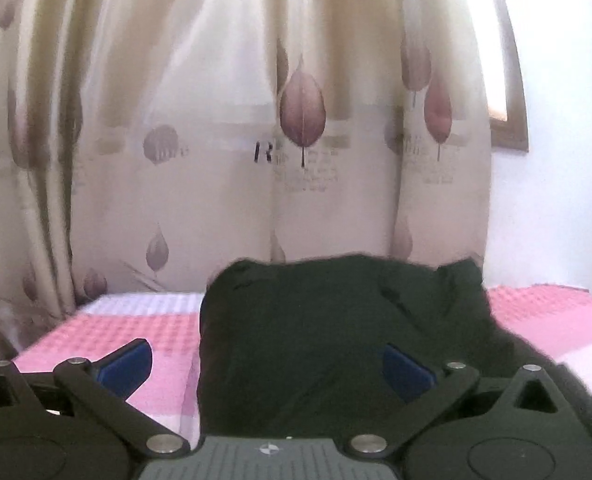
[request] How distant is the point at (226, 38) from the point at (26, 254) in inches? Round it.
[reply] 26
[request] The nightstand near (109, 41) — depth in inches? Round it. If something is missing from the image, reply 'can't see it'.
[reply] can't see it
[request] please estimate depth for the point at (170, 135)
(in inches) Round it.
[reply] 25
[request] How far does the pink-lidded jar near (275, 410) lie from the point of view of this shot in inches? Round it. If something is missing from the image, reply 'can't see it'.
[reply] can't see it
